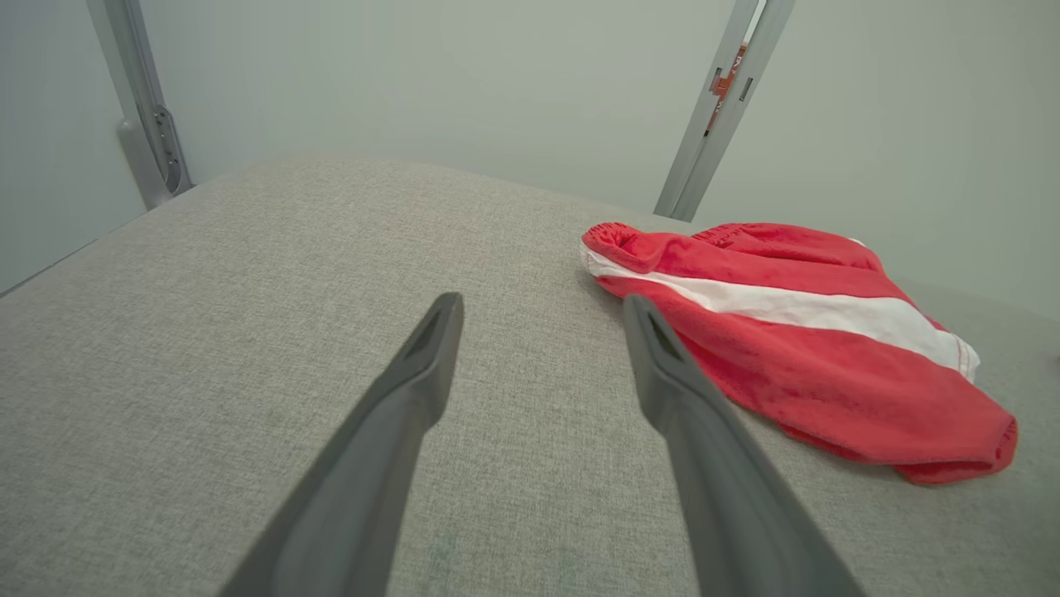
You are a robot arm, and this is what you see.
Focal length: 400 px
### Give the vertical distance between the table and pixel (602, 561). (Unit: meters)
approximately 0.000 m

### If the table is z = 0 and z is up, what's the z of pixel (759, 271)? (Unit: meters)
approximately 0.045 m

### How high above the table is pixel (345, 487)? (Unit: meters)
approximately 0.117 m

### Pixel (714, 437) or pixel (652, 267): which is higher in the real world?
pixel (714, 437)

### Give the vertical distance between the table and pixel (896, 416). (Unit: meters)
approximately 0.031 m

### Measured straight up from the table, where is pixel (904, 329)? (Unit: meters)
approximately 0.045 m

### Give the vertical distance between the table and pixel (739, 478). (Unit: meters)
approximately 0.127 m

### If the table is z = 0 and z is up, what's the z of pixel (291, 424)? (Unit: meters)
approximately 0.000 m

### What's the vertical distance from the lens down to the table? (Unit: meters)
approximately 0.183 m

